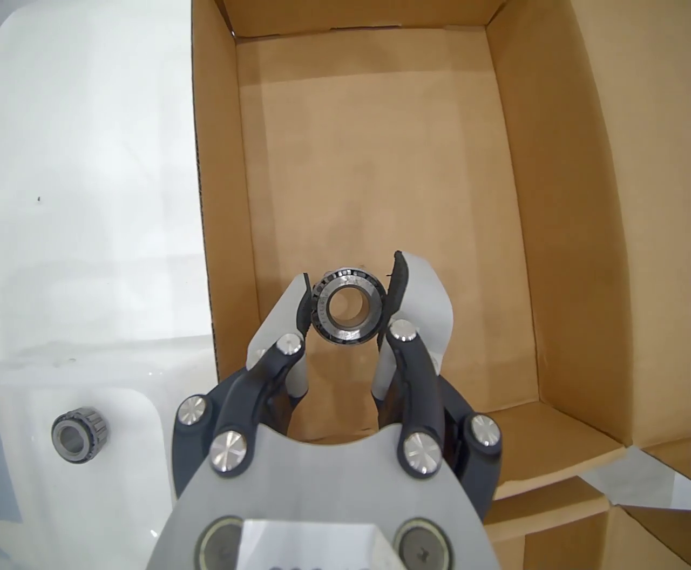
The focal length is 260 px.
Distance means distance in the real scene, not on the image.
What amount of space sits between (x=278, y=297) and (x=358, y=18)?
210 mm

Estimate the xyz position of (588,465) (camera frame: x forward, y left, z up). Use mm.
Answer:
(119, -131, -99)

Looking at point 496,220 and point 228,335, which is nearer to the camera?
point 228,335

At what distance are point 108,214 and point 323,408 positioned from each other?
21.3cm

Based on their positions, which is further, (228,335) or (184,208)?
(184,208)

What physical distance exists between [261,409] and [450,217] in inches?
6.79

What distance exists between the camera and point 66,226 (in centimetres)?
18.4

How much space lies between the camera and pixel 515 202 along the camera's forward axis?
185 mm

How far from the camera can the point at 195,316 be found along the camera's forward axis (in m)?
0.184

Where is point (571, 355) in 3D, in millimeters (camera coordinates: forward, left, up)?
(153, -148, -51)

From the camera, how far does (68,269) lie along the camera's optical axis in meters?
0.183

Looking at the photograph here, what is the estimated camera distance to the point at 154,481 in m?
0.180

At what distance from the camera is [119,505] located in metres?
0.178

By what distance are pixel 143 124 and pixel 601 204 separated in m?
0.307

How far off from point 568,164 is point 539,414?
16.3cm

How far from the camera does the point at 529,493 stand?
12.7 centimetres

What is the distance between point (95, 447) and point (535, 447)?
0.285 metres

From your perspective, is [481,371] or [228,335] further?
[481,371]

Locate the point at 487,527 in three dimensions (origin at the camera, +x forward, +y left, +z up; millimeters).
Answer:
(118, -75, -127)

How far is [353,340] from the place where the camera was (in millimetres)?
118

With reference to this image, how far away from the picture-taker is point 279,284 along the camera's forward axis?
0.596ft
